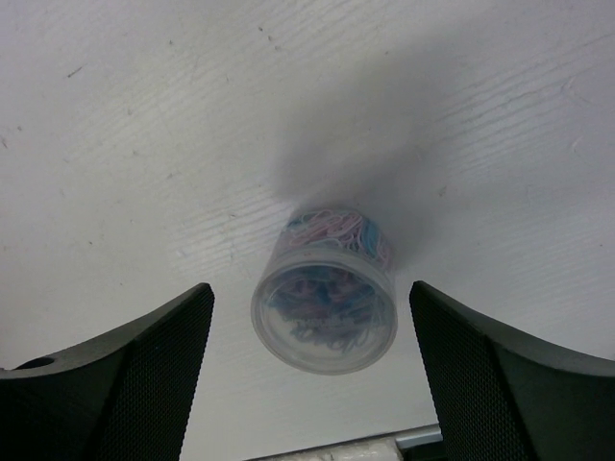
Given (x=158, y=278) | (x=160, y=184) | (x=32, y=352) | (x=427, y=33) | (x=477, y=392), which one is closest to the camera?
(x=477, y=392)

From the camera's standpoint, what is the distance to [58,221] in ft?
0.711

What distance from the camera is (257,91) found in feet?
0.551

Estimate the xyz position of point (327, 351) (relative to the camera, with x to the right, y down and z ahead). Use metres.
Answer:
(0.005, 0.051, 0.167)

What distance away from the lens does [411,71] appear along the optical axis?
15.5cm

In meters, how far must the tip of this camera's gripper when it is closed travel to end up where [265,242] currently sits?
0.060

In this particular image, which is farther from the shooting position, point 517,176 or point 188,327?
point 517,176

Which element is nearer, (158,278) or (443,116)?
(443,116)

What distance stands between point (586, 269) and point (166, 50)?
221 mm

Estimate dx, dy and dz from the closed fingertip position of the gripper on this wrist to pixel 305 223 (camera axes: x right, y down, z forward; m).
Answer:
(-0.003, -0.024, 0.031)

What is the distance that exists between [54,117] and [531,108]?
22.3 centimetres

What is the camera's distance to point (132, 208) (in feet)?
0.673

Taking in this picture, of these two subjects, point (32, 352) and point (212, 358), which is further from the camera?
point (32, 352)

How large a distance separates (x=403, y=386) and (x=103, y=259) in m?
0.197

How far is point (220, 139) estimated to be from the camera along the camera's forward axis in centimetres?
18.0

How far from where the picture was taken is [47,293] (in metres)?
0.244

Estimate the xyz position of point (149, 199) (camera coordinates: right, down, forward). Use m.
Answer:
(-0.088, -0.020, 0.201)

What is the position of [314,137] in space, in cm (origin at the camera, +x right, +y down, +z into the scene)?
(0.0, -4.5, 17.3)

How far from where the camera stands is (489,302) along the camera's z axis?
0.643 ft

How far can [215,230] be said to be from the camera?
0.665ft

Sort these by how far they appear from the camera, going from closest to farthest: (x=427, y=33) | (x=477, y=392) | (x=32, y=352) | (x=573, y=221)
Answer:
(x=477, y=392), (x=427, y=33), (x=573, y=221), (x=32, y=352)

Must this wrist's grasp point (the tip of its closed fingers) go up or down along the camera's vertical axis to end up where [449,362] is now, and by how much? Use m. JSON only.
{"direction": "down", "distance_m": 0.019}

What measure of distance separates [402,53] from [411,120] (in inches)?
1.07

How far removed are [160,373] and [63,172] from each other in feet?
0.516

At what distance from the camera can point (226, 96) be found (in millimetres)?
171

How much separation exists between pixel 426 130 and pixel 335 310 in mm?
87

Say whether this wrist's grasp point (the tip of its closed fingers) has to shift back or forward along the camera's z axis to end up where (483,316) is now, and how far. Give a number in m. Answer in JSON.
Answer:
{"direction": "back", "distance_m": 0.043}
